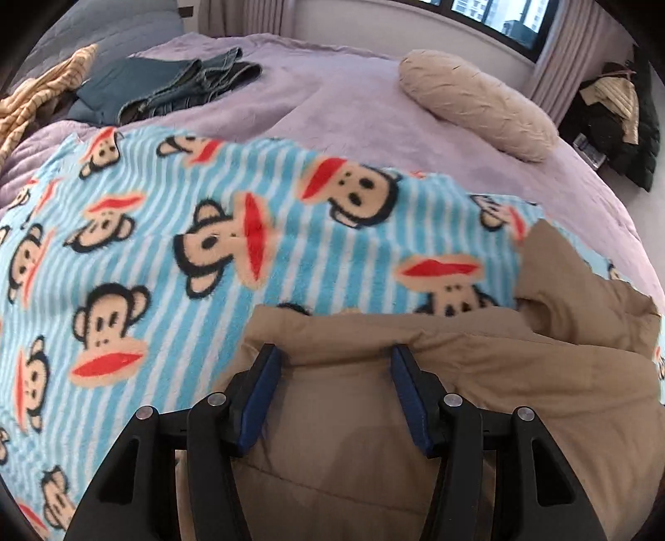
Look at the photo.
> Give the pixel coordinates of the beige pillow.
(478, 104)
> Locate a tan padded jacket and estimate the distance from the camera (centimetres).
(478, 375), 10.3 centimeters
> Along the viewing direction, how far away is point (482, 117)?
28.0 centimeters.
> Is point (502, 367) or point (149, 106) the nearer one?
Point (502, 367).
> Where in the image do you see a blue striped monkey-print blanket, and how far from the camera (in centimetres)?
(166, 258), 13.9 centimeters
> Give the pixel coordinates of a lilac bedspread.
(341, 92)
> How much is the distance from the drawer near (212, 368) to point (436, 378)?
I can't find the drawer in this picture.
